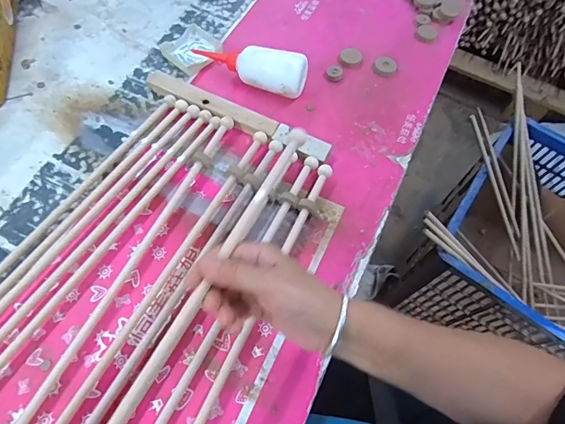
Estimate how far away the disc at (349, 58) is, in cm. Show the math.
Edges: (338, 57), (362, 57)
True size ~ 4.0 cm
Size in the image = 362 - 338 = 24 px
Focal length ~ 380 px
Distance from the camera = focal length * true size / size in the image = 380 * 4.0 / 24 = 63.3 cm
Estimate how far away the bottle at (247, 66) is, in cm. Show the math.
Edges: (191, 50), (307, 74)
True size ~ 17.7 cm
Size in the image = sqrt((307 - 191)**2 + (74 - 50)**2) = 118 px
Distance from the camera = focal length * true size / size in the image = 380 * 17.7 / 118 = 57.0 cm
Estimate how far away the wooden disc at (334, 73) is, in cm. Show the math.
Edges: (324, 73), (343, 73)
True size ~ 3.0 cm
Size in the image = 343 - 324 = 19 px
Distance from the camera = focal length * true size / size in the image = 380 * 3.0 / 19 = 60.0 cm
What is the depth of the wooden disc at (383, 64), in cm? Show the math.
Edges: (372, 66), (397, 66)
True size ~ 4.0 cm
Size in the image = 397 - 372 = 25 px
Distance from the camera = focal length * true size / size in the image = 380 * 4.0 / 25 = 60.8 cm
